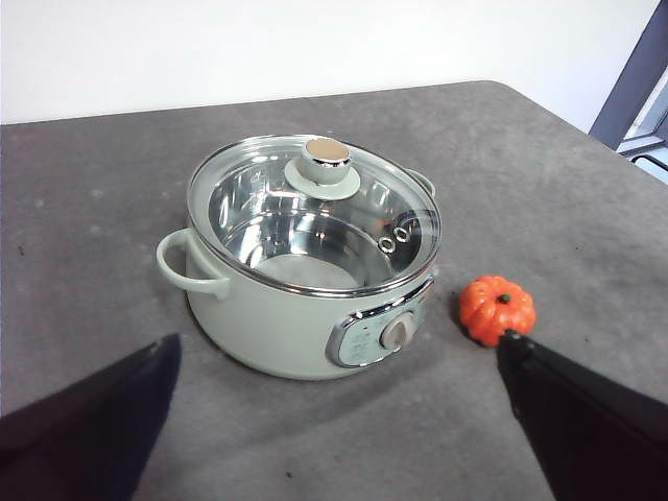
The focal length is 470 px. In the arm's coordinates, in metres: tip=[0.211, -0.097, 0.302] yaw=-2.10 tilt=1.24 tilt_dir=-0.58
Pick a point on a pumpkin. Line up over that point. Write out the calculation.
Pumpkin: at (495, 305)
Going straight down, the gripper lands: below the picture
Offset right in the picture ≈ 0.203 m
Offset up in the picture ≈ 0.268 m
Picture right, in the arm's axes = (cos(yaw), sin(yaw)) = (cos(-2.10), sin(-2.10)) = (-0.505, -0.863)
Picture up, in the arm's axes = (-sin(yaw), cos(yaw)) = (0.863, -0.505)
Move = offset right × picture right + offset up × picture up = 0.203 × (-0.505, -0.863) + 0.268 × (0.863, -0.505) = (0.129, -0.311) m
New position = tip + move = (0.211, -0.097) + (0.129, -0.311) = (0.340, -0.408) m
Distance to move = √(0.129² + (-0.311)²) = 0.337 m
Lined up before moving (within 0.02 m)? 0.337 ≥ 0.02, so no
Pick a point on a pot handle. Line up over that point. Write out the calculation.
Pot handle: at (210, 286)
Going straight down, the gripper lands: below the picture
Offset right in the picture ≈ -0.078 m
Offset up in the picture ≈ 0.187 m
Picture right, in the arm's axes = (cos(yaw), sin(yaw)) = (cos(-2.10), sin(-2.10)) = (-0.505, -0.863)
Picture up, in the arm's axes = (-sin(yaw), cos(yaw)) = (0.863, -0.505)
Move = offset right × picture right + offset up × picture up = -0.078 × (-0.505, -0.863) + 0.187 × (0.863, -0.505) = (0.201, -0.027) m
New position = tip + move = (0.211, -0.097) + (0.201, -0.027) = (0.412, -0.124) m
Distance to move = √(0.201² + (-0.027)²) = 0.203 m
Lined up before moving (within 0.02 m)? 0.203 ≥ 0.02, so no
